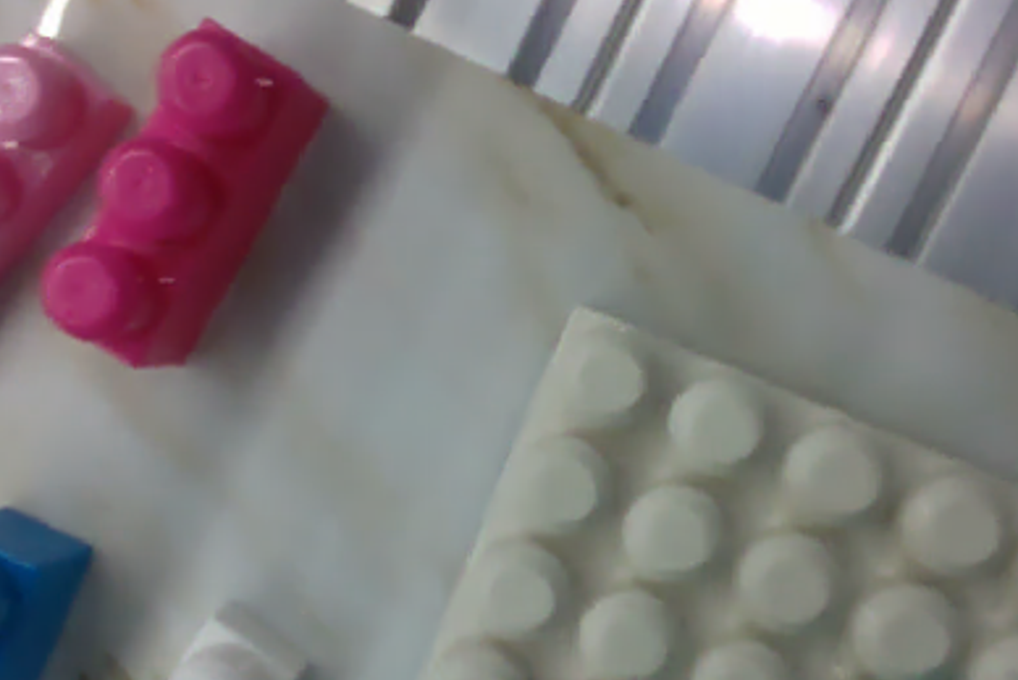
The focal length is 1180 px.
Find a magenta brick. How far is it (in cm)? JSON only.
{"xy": [140, 282], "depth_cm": 31.6}
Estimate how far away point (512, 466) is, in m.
0.334
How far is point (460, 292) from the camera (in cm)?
35.6
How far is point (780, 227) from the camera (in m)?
0.344
